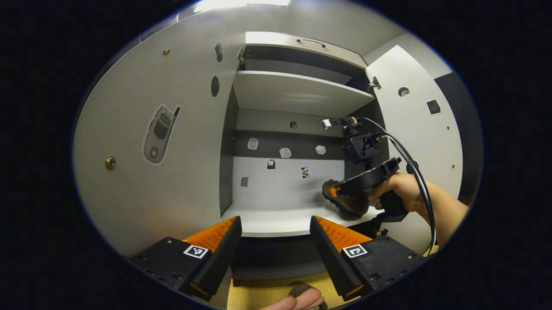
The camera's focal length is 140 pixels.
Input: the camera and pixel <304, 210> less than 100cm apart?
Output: yes
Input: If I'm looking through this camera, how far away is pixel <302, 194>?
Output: 56.0cm
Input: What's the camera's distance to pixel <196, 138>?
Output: 14.6cm
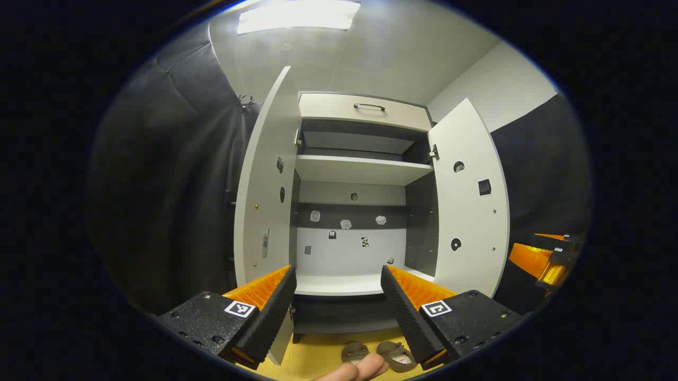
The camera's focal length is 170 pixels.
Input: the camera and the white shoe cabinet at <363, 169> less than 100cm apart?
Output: yes
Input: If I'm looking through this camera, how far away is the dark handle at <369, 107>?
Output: 55.5cm
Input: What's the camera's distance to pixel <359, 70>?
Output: 136.7cm
